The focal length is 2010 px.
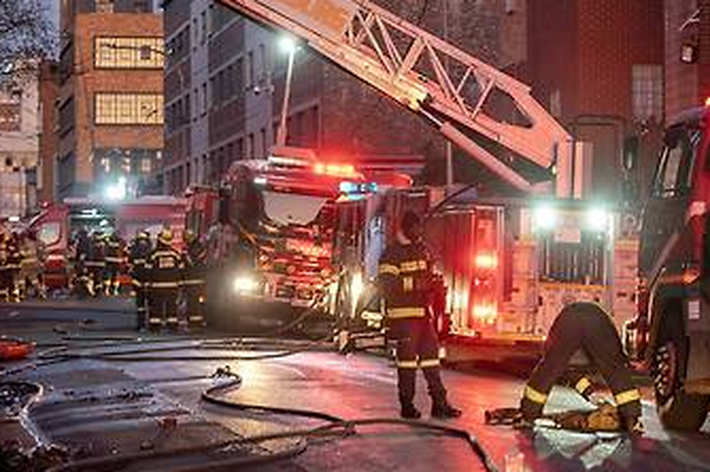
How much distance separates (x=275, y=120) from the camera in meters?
69.4

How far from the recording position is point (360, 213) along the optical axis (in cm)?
3238

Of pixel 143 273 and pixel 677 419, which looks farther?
pixel 143 273

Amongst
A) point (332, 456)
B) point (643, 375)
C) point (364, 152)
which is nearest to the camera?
point (332, 456)

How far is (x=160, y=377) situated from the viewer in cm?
2360

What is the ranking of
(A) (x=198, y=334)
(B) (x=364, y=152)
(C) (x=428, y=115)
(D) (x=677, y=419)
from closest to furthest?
(D) (x=677, y=419) < (C) (x=428, y=115) < (A) (x=198, y=334) < (B) (x=364, y=152)

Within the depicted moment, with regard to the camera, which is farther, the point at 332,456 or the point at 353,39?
the point at 353,39

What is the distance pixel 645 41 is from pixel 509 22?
18.9 ft

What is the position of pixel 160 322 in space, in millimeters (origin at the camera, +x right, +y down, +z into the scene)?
(-3501, 1550, 36097)

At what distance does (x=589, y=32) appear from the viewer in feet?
132

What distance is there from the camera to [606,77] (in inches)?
1588

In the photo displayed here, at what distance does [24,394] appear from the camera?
21608 mm

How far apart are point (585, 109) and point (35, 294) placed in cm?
2354

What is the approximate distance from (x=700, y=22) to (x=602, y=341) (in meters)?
21.0

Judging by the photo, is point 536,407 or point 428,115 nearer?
point 536,407

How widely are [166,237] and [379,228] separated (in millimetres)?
5955

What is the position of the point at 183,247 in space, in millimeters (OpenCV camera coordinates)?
(-3336, 228, 39114)

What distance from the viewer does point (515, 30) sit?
45.2 metres

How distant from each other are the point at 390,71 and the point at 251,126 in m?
46.5

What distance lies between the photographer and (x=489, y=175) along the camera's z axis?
31841 millimetres

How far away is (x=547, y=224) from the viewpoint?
25.0 m

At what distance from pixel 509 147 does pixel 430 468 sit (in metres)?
15.3

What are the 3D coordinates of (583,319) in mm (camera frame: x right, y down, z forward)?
(1790, 658, 15754)
